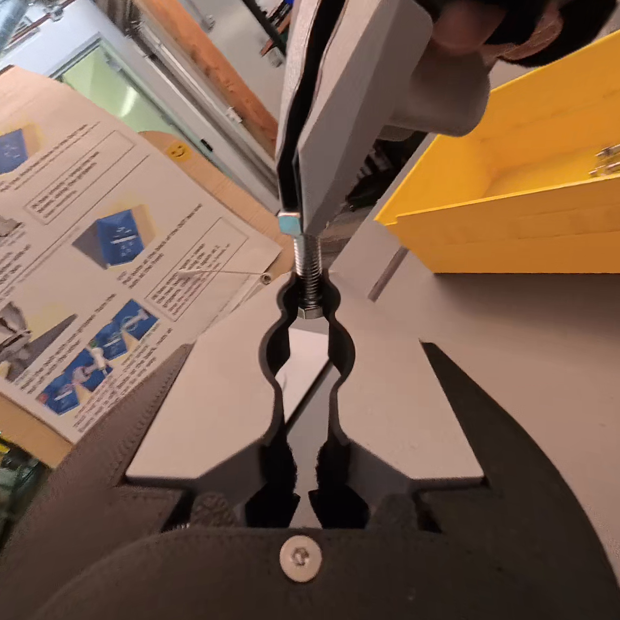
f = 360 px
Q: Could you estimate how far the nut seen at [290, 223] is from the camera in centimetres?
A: ~12.4 cm
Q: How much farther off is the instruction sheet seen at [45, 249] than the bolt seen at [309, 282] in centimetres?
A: ~22.8 cm
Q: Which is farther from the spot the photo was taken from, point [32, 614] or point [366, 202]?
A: Point [366, 202]
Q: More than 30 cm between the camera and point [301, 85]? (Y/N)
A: N
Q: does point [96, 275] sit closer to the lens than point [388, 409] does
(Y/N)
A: N
